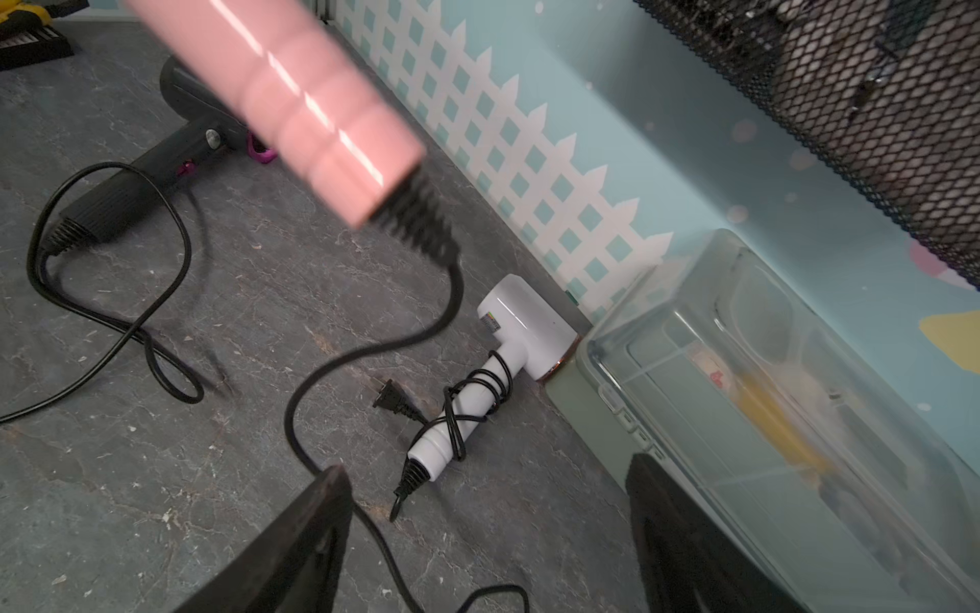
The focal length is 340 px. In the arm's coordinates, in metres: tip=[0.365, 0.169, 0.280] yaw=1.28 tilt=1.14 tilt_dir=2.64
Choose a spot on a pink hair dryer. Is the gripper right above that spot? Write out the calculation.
Pink hair dryer: at (256, 47)
Spot straight below the gripper: (356, 539)
Error right in the picture ≈ -0.082 m
Error up in the picture ≈ 0.083 m
Picture right, in the arm's axes = (cos(yaw), sin(yaw)) = (cos(1.28), sin(1.28)) = (0.287, 0.958)
Picture up, in the arm's axes = (-sin(yaw), cos(yaw)) = (-0.958, 0.287)
Move = error right × picture right + error up × picture up = -0.082 × (0.287, 0.958) + 0.083 × (-0.958, 0.287) = (-0.103, -0.055) m
Goal = tip + move = (0.365, 0.169) + (-0.103, -0.055) = (0.262, 0.114) m
Length of the move = √((-0.103)² + (-0.055)²) = 0.117 m
Lined up (within 0.02 m)? 0.117 ≥ 0.02, so no
